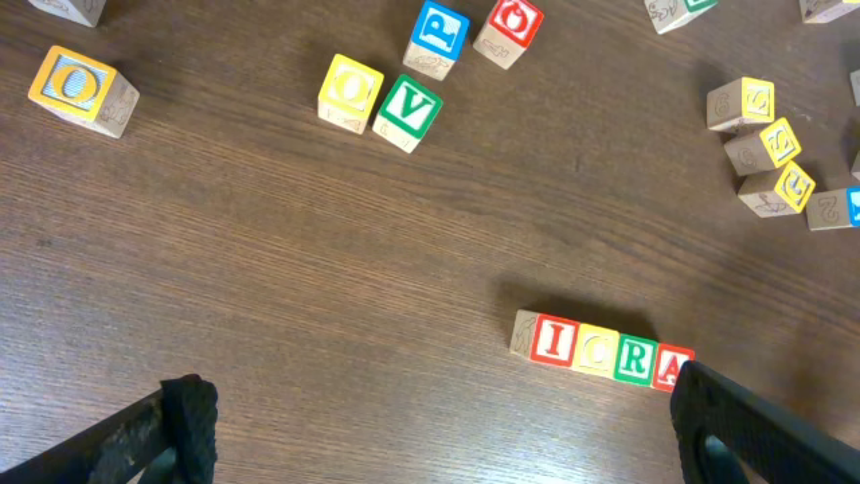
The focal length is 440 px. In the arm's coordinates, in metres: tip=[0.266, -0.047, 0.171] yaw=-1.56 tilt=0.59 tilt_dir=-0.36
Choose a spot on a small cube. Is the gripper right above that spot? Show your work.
Small cube: pixel (434, 49)
Where the gripper would land: (358, 322)
Error right in the image ≈ 0.039 m
Error up in the image ≈ 0.166 m
Image right, in the arm's axes = (cos(yaw), sin(yaw)) = (cos(-1.56), sin(-1.56)) = (0.011, -1.000)
Image up, in the arm's axes = (-sin(yaw), cos(yaw)) = (1.000, 0.011)
Move = error right × image right + error up × image up = 0.039 × (0.011, -1.000) + 0.166 × (1.000, 0.011) = (0.166, -0.037) m
Goal = tip + move = (0.266, -0.047) + (0.166, -0.037) = (0.432, -0.084) m
Length of the move = √(0.166² + (-0.037)²) = 0.170 m
Lined up (within 0.02 m)? 0.170 ≥ 0.02, so no
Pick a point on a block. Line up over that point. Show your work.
Block: pixel (78, 88)
Where the gripper would land: (358, 322)
Error right in the image ≈ -0.145 m
Error up in the image ≈ 0.121 m
Image right, in the arm's axes = (cos(yaw), sin(yaw)) = (cos(-1.56), sin(-1.56)) = (0.011, -1.000)
Image up, in the arm's axes = (-sin(yaw), cos(yaw)) = (1.000, 0.011)
Move = error right × image right + error up × image up = -0.145 × (0.011, -1.000) + 0.121 × (1.000, 0.011) = (0.119, 0.146) m
Goal = tip + move = (0.266, -0.047) + (0.119, 0.146) = (0.385, 0.099) m
Length of the move = √(0.119² + 0.146²) = 0.188 m
Lined up before moving (within 0.02 m)? 0.188 ≥ 0.02, so no
